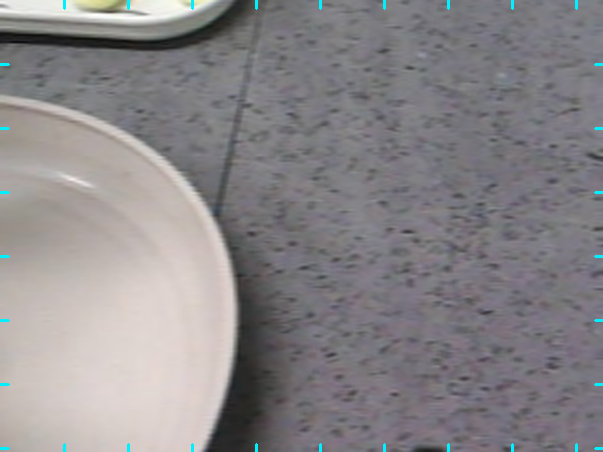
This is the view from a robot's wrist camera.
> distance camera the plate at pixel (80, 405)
Around 25.5 cm
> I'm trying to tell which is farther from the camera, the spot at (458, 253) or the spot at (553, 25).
The spot at (553, 25)
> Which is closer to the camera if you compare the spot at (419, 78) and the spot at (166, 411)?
The spot at (166, 411)
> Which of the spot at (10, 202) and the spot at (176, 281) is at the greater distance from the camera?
The spot at (10, 202)
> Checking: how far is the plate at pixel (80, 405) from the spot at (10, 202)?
Around 8.6 cm
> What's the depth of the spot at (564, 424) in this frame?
Around 24.0 cm
